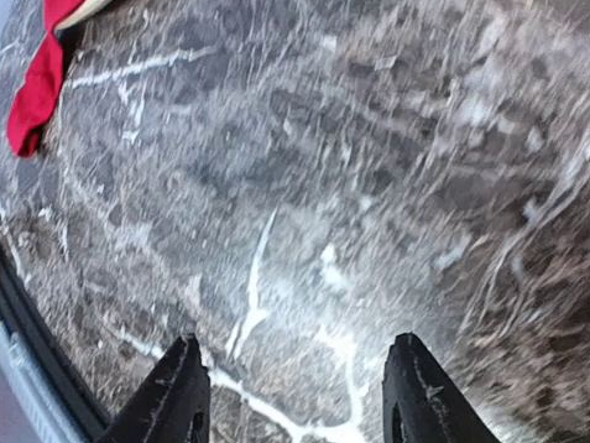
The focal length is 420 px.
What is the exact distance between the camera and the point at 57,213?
0.996ft

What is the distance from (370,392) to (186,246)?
11.6cm

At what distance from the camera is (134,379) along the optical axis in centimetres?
23.5

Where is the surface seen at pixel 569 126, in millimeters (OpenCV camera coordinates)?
(89, -30, 116)

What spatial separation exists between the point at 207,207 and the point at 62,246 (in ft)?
0.549

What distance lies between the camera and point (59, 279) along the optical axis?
0.296m

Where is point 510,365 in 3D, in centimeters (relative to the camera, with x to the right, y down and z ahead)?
(7.1, 4.8, 12.3)

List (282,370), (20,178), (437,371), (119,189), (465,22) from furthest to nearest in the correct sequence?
1. (20,178)
2. (119,189)
3. (282,370)
4. (465,22)
5. (437,371)

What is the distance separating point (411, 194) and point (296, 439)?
0.374 ft

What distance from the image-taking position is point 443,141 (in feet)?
0.462

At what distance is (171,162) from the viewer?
22.2 centimetres

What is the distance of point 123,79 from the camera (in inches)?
10.23

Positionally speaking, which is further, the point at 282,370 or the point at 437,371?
the point at 282,370

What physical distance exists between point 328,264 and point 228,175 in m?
0.067

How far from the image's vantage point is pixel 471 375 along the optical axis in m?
0.130

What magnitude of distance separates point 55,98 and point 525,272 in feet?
1.214

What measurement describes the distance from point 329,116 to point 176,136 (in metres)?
0.095

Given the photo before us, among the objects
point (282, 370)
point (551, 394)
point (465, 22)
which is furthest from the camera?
point (282, 370)

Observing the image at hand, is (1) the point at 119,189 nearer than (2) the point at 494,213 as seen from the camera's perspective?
No

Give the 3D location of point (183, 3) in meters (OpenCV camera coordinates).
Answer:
(-0.068, -0.133, 0.229)

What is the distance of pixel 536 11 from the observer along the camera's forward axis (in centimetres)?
12.1

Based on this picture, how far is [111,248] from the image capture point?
25.2 centimetres

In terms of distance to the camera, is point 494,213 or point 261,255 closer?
point 494,213
